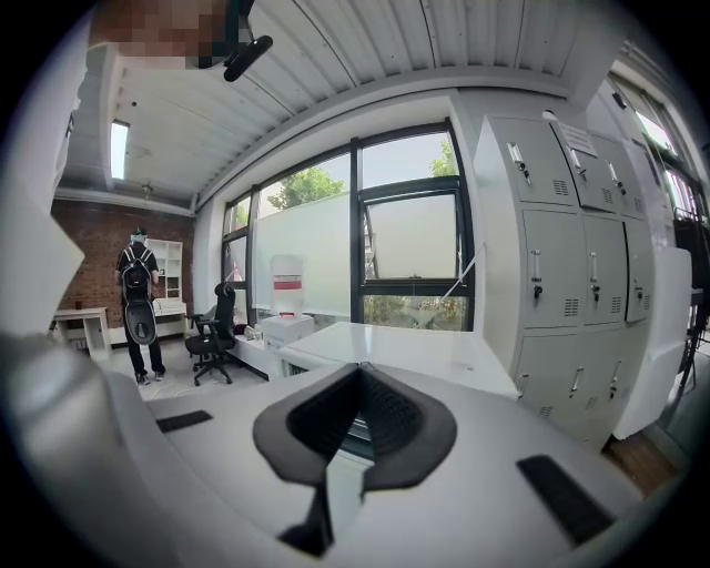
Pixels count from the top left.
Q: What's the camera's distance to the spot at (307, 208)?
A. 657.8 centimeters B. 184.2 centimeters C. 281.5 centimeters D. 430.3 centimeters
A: B. 184.2 centimeters
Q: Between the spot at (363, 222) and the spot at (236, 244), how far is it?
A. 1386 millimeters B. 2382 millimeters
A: B. 2382 millimeters
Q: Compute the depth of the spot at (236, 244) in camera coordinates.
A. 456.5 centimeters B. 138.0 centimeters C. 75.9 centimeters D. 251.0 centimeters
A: D. 251.0 centimeters
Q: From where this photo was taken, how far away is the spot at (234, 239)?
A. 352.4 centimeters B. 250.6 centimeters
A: B. 250.6 centimeters
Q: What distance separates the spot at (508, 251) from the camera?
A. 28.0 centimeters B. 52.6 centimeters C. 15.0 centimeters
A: B. 52.6 centimeters
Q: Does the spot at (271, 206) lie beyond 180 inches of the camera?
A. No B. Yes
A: A. No
